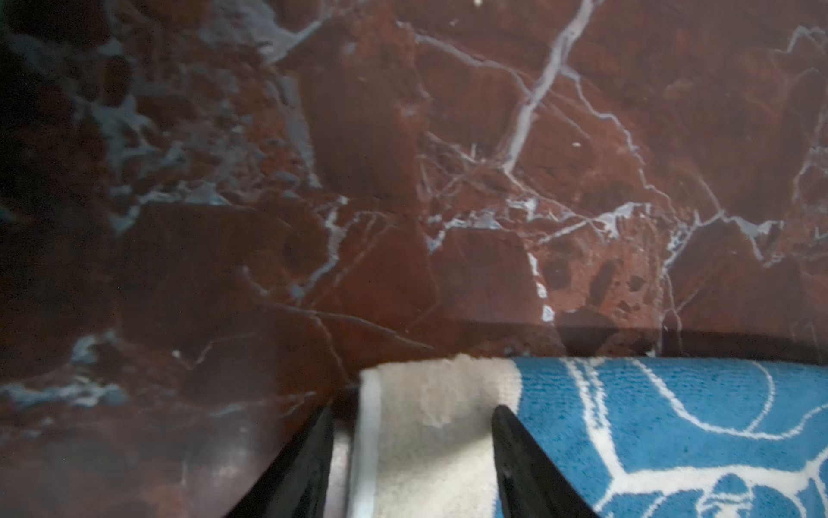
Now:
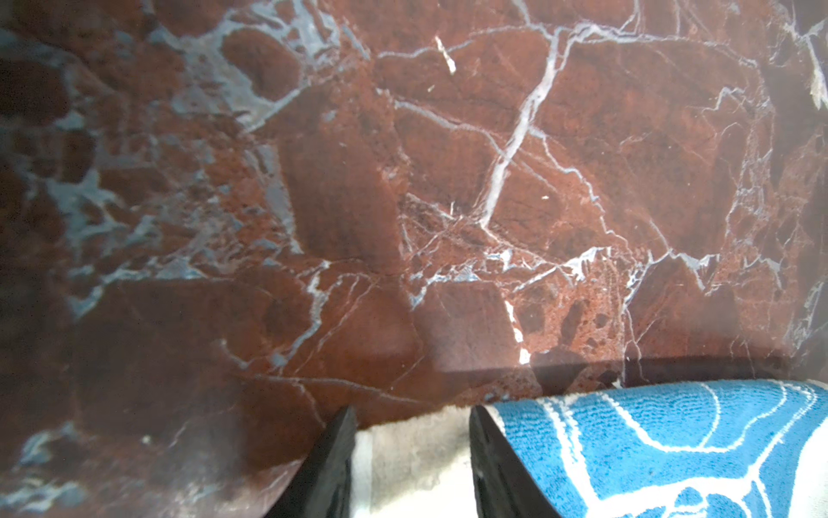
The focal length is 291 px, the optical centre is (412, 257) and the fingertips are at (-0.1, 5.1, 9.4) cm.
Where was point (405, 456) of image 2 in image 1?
[414, 391]
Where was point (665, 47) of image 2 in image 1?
out of view
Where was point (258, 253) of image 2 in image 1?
[278, 184]
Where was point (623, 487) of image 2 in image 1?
[653, 462]
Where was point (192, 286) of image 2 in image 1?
[218, 212]
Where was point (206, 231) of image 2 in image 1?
[230, 159]
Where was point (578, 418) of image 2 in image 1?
[604, 379]
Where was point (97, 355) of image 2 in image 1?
[134, 270]
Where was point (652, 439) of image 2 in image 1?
[689, 413]
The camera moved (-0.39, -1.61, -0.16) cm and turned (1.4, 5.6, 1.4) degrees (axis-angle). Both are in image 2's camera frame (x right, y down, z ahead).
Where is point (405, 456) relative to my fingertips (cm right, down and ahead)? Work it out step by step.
Same point in image 1: (414, 391)
Lens distortion: small, but non-square pixels can throw off triangulation
Estimated depth ~ 10.1 cm
Right of the camera ~ -0.2 cm
Down from the camera ~ 6.4 cm
From the fingertips = (right, down, depth) - fingertips = (-0.2, 6.4, 10.1) - (-0.1, 5.1, 9.4) = (-0.1, 1.3, 0.7) cm
Between the fingers? maybe
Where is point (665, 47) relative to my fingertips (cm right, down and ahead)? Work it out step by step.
Same point in image 1: out of view, so can't triangulate
Estimated depth ~ 14.0 cm
Right of the camera ~ 12.2 cm
Down from the camera ~ -9.5 cm
From the fingertips = (right, down, depth) - fingertips = (12.2, -9.5, 14.0) - (-0.1, 5.1, 9.4) = (12.3, -14.6, 4.6) cm
Between the fingers? no
